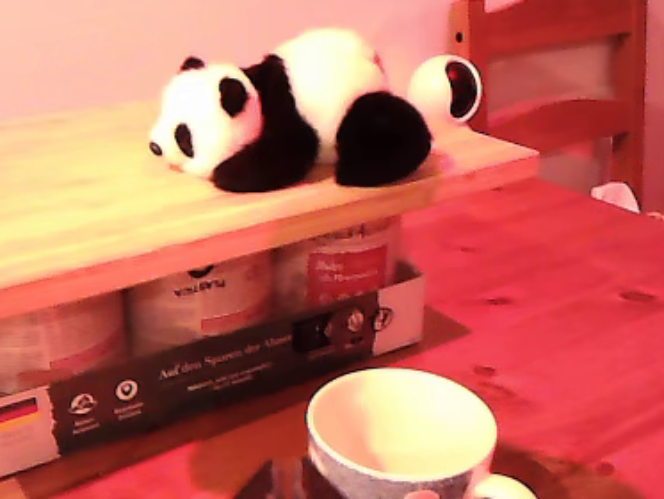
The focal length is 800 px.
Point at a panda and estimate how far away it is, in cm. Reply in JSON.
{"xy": [253, 129], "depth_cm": 47.7}
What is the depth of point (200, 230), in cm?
42.3
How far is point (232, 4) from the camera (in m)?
0.817
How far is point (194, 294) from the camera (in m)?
0.488
